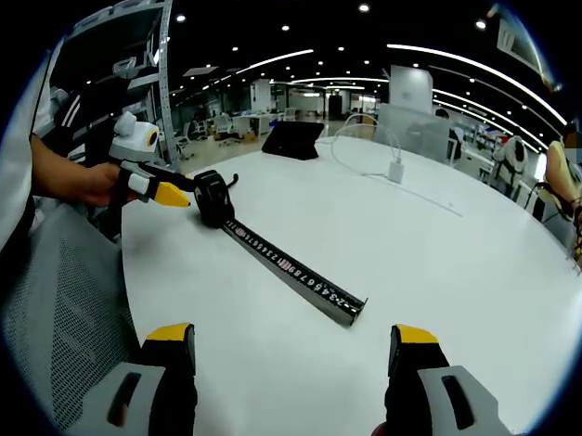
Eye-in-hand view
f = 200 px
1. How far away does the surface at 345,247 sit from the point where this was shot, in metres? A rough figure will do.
Around 0.26 metres.
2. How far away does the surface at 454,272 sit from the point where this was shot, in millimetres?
Around 201 millimetres.
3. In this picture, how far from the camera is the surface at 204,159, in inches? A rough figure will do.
Around 132 inches.
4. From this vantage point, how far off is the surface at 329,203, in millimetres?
Around 360 millimetres.
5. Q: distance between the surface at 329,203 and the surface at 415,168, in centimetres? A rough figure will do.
Around 45 centimetres.
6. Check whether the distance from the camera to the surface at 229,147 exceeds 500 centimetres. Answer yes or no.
No.
